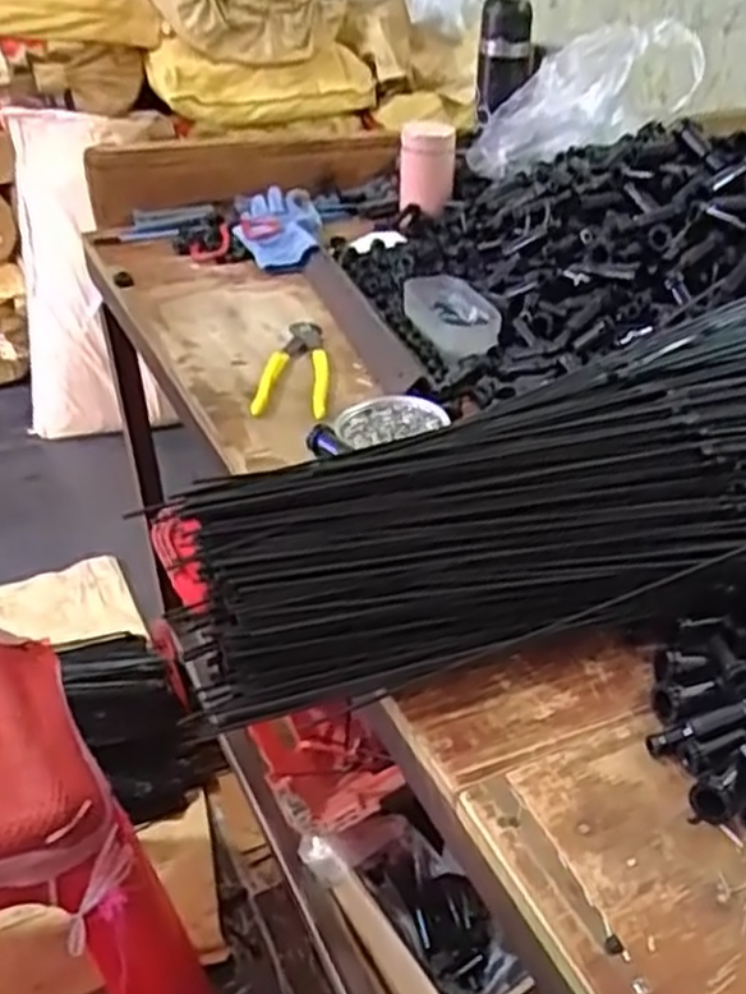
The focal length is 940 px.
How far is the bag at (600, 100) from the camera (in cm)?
108.7
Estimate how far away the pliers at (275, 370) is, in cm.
83.3
